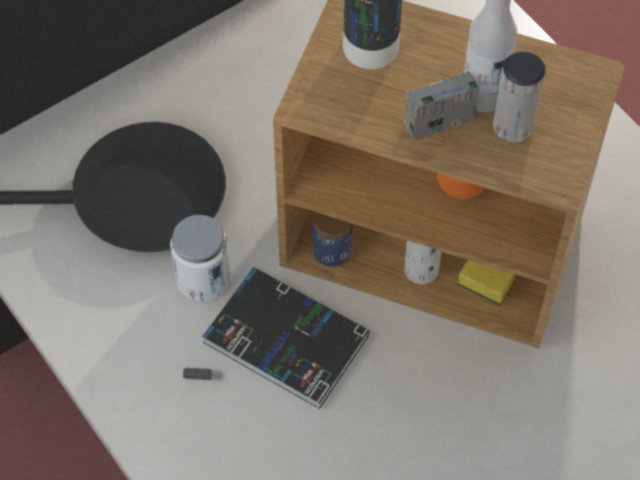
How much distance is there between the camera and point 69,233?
2.398 metres

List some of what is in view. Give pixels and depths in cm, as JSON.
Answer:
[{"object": "can", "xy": [518, 96], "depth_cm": 191.4}, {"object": "box", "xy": [441, 105], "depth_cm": 196.3}]

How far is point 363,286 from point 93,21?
23.68 inches

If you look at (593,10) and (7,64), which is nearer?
(7,64)

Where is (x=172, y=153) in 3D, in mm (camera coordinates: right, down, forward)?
(-238, -139, 2469)

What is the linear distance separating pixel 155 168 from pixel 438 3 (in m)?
0.578

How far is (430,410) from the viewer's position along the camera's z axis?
2.246 m

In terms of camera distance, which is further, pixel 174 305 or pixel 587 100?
pixel 174 305

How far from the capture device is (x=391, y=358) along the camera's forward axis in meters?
2.288

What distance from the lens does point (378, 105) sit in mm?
2037

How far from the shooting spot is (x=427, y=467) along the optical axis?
2.201 m

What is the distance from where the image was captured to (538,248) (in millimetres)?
2148

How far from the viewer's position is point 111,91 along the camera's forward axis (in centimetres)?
253.6

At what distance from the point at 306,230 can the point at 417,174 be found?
25.2cm

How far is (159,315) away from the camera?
7.628 feet

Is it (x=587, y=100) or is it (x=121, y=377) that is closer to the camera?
(x=587, y=100)

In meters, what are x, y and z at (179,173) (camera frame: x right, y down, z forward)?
(-0.225, -0.106, 2.450)

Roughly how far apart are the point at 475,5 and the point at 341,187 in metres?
0.588
